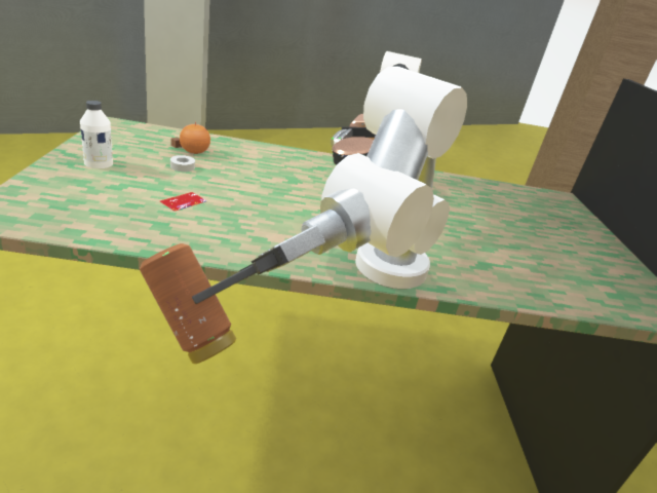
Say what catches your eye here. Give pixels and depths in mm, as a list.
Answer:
- card (183, 201): 1039 mm
- jar (179, 306): 534 mm
- bottle (95, 137): 1070 mm

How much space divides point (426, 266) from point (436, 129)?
0.973 feet

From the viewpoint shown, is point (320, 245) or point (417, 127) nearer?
point (320, 245)

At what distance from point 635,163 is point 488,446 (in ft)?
3.138

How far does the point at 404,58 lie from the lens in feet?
4.202

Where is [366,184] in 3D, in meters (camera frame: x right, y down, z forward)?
(0.051, -0.082, 0.638)

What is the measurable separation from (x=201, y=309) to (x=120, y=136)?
3.078ft

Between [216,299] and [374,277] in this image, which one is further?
[374,277]

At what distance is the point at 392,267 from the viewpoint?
0.886 meters

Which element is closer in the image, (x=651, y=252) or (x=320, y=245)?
(x=320, y=245)

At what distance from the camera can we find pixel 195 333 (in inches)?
21.06

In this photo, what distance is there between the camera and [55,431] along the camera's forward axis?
53.30 inches

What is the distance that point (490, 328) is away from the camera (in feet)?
6.896

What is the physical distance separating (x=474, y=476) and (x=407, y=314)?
75.2 cm

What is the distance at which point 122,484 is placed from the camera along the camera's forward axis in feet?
4.133

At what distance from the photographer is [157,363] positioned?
1.627m

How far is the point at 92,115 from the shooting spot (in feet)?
3.466

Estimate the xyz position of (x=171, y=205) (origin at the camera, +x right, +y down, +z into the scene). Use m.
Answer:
(-0.330, -0.086, 1.016)
